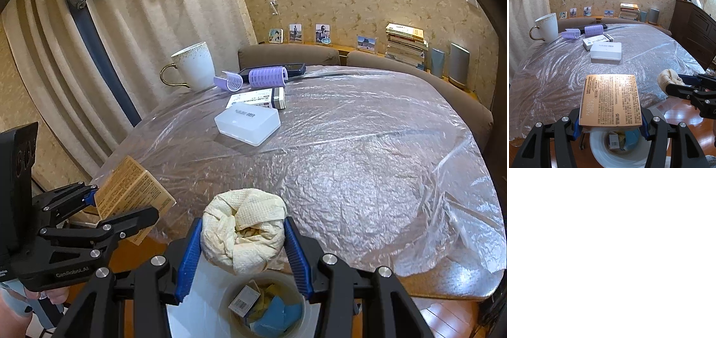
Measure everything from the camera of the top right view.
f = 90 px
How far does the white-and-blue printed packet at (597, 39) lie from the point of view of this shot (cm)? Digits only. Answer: 27.2
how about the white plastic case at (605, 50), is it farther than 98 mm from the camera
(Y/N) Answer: Y
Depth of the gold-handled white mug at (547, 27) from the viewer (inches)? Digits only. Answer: 9.2
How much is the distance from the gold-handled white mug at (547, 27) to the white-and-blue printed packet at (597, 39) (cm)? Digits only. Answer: 20.0
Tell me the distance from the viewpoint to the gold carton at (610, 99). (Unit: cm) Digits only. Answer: 8.5
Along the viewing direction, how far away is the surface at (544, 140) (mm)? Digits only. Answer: 49
